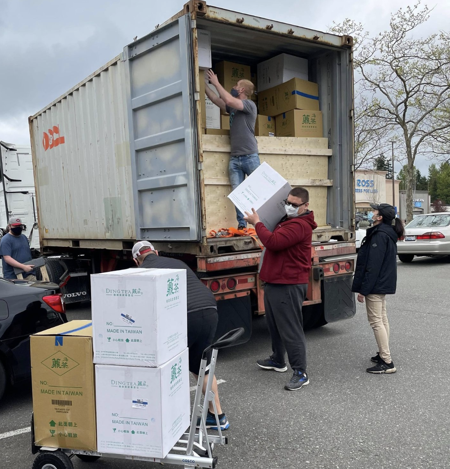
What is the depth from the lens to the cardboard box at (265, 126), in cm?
599.6
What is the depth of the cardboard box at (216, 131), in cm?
539.5
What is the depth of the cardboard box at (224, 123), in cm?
573.8
